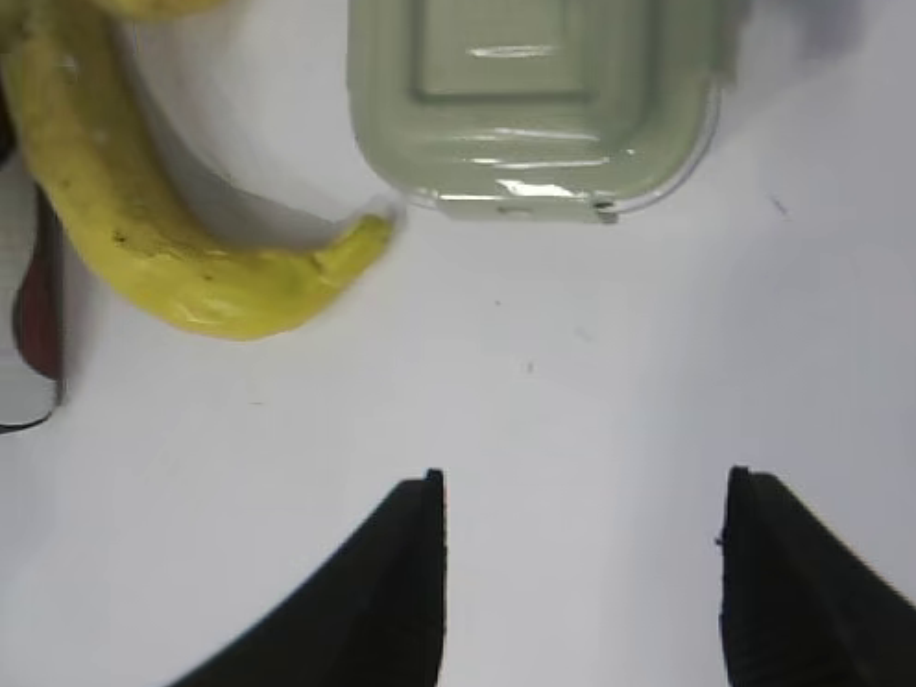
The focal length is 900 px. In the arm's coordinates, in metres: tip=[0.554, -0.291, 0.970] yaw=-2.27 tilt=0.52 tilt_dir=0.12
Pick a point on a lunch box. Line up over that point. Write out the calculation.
Lunch box: pixel (532, 65)
Where the gripper would land: (777, 391)
Gap right in the picture ≈ -0.051 m
Gap up in the picture ≈ 0.086 m
Picture right, in the arm's axes = (cos(yaw), sin(yaw)) = (cos(-2.27), sin(-2.27)) = (-0.644, -0.765)
Picture up, in the arm's axes = (-sin(yaw), cos(yaw)) = (0.765, -0.644)
Move = gap right × picture right + gap up × picture up = -0.051 × (-0.644, -0.765) + 0.086 × (0.765, -0.644) = (0.099, -0.016) m
Target = tip + move = (0.554, -0.291) + (0.099, -0.016) = (0.653, -0.307) m
Length of the move = √(0.099² + (-0.016)²) = 0.100 m
Lined up before moving (within 0.02 m)? 0.100 ≥ 0.02, so no
